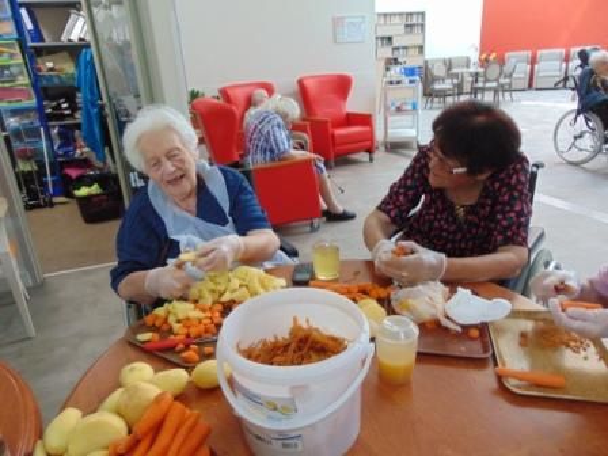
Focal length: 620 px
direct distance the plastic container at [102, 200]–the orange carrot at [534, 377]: 344 centimeters
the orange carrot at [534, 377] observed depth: 111 centimeters
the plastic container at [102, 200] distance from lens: 406 centimeters
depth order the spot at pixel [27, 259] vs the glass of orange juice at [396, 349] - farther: the spot at pixel [27, 259]
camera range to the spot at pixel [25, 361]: 239 centimeters
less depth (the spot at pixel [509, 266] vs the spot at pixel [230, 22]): the spot at pixel [509, 266]
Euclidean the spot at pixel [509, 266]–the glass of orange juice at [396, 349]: 52 centimeters
